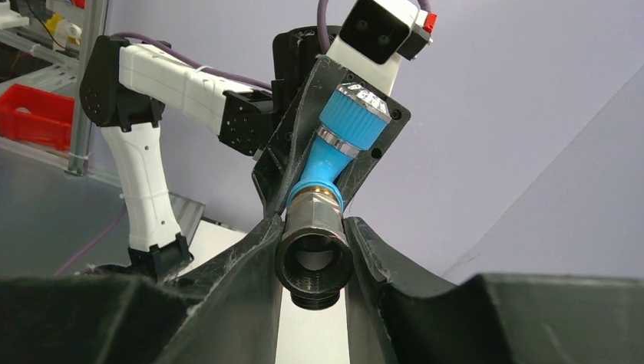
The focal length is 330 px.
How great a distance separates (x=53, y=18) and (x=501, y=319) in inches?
57.53

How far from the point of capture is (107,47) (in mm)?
403

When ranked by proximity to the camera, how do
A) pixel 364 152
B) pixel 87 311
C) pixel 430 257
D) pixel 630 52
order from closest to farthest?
pixel 87 311, pixel 364 152, pixel 630 52, pixel 430 257

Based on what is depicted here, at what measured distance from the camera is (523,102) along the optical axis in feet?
2.366

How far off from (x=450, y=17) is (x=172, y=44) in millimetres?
540

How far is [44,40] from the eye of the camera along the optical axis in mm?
1051

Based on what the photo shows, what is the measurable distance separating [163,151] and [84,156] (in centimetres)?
16.4

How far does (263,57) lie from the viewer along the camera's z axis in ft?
2.145

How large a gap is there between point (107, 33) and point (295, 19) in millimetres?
351

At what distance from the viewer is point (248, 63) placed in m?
0.660

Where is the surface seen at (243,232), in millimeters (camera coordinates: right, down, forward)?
(-201, 130, 849)

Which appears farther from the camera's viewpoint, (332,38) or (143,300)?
(332,38)

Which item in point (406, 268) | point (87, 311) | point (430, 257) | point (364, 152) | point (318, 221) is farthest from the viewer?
point (430, 257)

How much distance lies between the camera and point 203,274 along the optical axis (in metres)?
0.079

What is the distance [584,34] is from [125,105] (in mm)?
840

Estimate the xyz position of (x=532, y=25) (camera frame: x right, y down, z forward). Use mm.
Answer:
(412, -307, 643)

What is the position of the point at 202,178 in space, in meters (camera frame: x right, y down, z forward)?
(-0.291, -0.008, 0.802)

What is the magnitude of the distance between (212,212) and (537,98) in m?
0.811

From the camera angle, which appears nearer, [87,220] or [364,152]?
[364,152]

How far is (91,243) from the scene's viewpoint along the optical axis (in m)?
0.626

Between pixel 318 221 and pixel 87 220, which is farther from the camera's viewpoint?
pixel 87 220

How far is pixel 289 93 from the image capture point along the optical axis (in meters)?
0.318

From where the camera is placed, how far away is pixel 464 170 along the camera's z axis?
0.808 m
